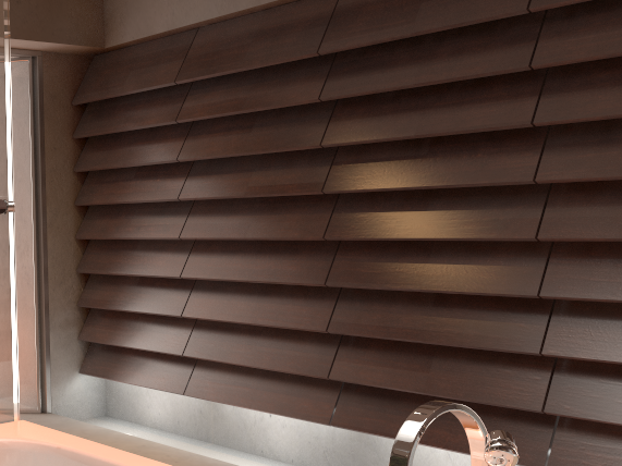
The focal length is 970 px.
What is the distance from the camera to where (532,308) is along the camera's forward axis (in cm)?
337

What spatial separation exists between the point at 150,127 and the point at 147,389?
1411 mm

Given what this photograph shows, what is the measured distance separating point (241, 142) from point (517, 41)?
1.45 metres

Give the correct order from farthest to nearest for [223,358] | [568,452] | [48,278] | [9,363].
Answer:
[48,278] → [223,358] → [568,452] → [9,363]

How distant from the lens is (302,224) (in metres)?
4.09

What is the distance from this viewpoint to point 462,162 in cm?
351

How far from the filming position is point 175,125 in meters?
4.81

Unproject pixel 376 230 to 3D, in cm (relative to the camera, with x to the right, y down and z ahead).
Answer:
(25, -1, 377)

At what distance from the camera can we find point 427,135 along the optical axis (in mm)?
3564

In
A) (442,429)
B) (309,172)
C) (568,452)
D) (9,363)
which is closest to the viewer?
(9,363)

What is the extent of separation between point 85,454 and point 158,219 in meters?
2.62

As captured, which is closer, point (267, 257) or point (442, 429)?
point (442, 429)

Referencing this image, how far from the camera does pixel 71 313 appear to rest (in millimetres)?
5347

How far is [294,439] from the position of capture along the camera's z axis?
4.39 m

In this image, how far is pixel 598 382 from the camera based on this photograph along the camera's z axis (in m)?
3.19

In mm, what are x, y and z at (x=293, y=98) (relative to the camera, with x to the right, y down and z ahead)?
(-74, -568, 4062)

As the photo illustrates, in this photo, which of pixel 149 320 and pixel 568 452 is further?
pixel 149 320

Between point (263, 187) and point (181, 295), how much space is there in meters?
0.84

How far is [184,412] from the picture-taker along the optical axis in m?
4.97

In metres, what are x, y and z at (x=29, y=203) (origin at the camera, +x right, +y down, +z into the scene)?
(-1.55, -0.16, 5.23)

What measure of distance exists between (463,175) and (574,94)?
0.49 metres

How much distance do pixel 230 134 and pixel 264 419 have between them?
133 cm

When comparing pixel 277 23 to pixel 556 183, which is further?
pixel 277 23
